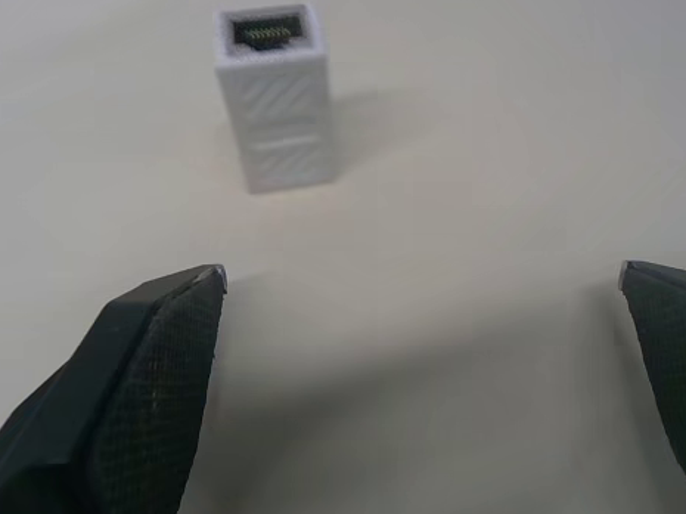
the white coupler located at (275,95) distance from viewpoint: 10.0 cm
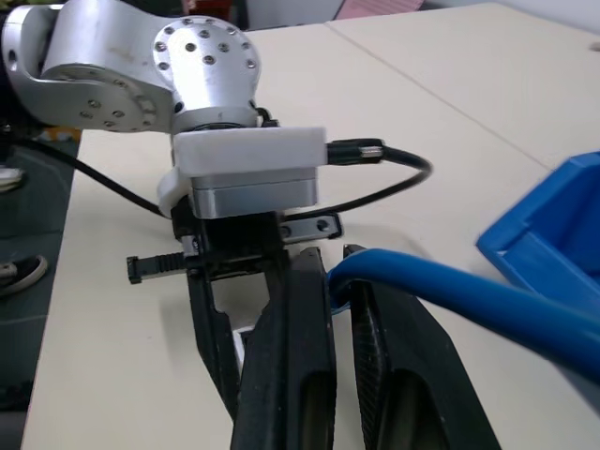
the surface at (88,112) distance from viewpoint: 20.2 cm
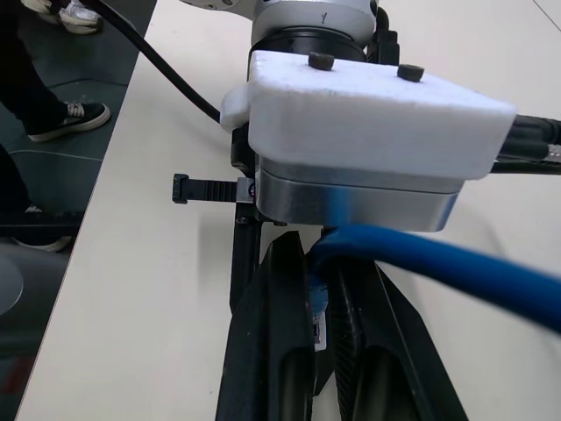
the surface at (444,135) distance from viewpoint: 6.5 cm
